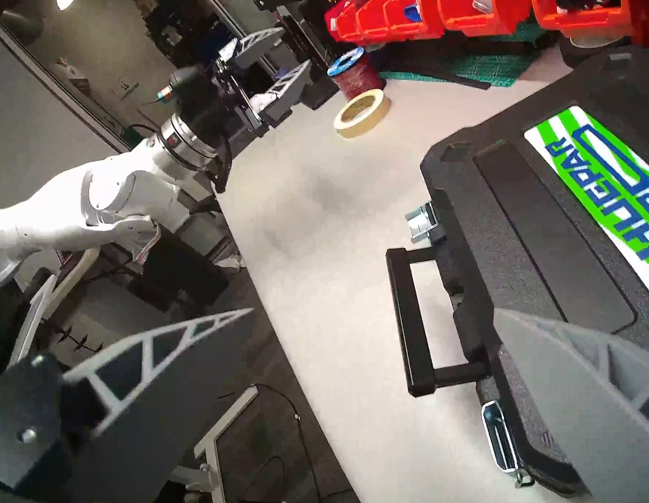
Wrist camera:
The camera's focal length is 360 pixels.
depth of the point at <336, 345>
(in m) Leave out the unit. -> 0.384
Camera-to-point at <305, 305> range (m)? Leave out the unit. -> 0.455
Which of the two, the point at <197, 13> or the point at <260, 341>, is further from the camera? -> point at <197, 13>
